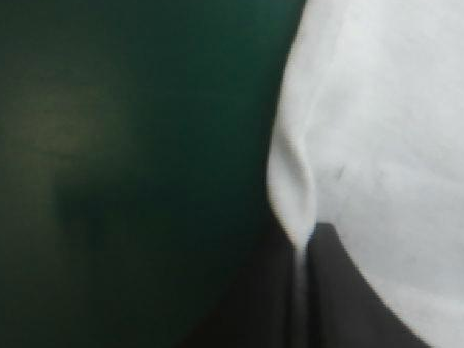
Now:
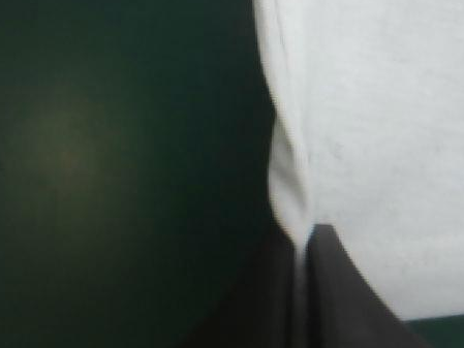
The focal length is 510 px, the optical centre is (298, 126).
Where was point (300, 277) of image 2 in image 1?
on the gripper
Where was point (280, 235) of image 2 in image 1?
on the gripper
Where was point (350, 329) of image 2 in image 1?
on the gripper
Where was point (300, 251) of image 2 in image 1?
on the gripper
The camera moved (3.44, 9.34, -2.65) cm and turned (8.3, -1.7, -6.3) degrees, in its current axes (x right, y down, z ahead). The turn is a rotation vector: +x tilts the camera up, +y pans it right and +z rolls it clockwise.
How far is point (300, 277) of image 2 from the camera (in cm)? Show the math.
Same point in image 1: it moves with the camera, so can't triangulate
Depth by eye ≈ 10.9 cm
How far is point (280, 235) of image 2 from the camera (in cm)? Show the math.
Same point in image 1: it moves with the camera, so can't triangulate
Depth by eye ≈ 10.8 cm
